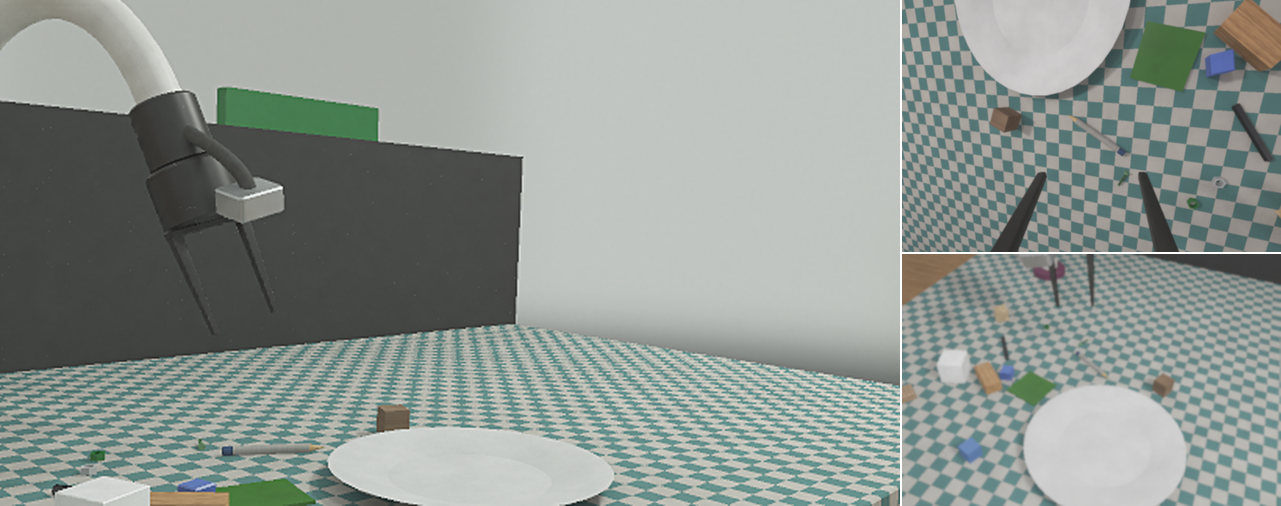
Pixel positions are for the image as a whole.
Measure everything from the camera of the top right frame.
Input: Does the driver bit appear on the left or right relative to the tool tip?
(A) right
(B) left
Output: A
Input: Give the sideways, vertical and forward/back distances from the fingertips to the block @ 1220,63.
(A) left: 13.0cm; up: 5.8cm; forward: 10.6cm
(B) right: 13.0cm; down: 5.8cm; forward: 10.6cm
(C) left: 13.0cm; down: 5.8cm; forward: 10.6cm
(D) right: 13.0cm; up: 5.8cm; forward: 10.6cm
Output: D
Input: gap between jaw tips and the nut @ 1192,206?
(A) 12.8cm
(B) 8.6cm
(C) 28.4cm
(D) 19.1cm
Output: D
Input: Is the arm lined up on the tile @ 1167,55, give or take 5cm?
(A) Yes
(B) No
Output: B
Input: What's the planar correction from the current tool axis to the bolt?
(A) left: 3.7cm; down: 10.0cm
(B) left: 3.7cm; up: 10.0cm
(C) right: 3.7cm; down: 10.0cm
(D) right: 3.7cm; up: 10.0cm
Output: C
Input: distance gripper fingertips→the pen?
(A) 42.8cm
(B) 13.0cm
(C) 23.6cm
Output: B
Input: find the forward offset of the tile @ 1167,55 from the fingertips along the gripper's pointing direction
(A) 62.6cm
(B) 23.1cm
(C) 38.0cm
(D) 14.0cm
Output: D
